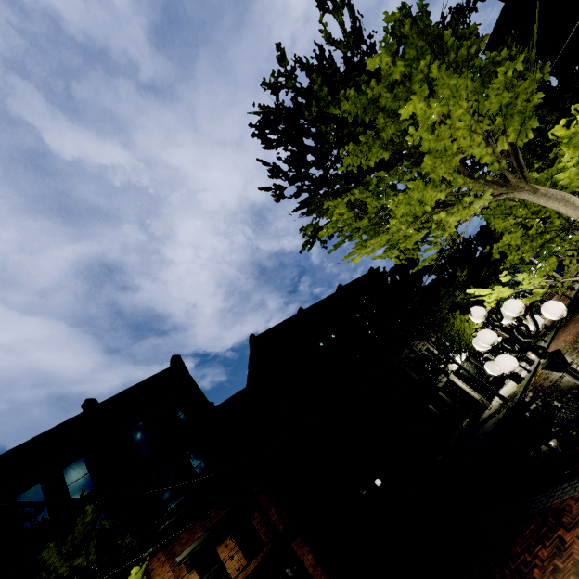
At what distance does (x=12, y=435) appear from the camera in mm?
76823

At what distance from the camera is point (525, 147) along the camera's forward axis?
19.2ft

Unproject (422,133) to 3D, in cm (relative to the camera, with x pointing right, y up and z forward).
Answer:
(204, 240, 459)

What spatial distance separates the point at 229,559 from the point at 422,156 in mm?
16925

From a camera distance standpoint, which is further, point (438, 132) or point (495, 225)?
point (495, 225)

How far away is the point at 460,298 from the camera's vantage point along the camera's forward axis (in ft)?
80.1

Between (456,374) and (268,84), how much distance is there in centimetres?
2379

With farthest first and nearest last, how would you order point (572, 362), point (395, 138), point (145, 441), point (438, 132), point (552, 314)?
point (145, 441) → point (572, 362) → point (395, 138) → point (438, 132) → point (552, 314)

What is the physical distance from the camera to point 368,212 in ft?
18.0

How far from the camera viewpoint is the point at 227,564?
506 inches

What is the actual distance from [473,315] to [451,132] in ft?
9.18

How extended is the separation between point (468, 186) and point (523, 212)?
6.38ft

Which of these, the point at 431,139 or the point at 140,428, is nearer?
the point at 431,139

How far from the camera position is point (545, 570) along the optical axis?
5959 millimetres

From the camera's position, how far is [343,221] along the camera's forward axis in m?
5.56

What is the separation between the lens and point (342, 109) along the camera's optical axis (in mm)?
5085

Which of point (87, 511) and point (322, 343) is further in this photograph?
point (322, 343)

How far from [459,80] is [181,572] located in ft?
60.4

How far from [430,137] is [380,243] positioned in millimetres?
2589

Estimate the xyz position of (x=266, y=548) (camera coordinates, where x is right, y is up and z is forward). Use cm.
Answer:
(-103, -1177, 1343)

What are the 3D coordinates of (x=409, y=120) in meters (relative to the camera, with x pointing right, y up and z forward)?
(2.05, 2.89, 5.09)

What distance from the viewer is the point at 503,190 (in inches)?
190

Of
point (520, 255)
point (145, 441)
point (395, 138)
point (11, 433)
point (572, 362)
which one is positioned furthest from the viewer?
point (11, 433)
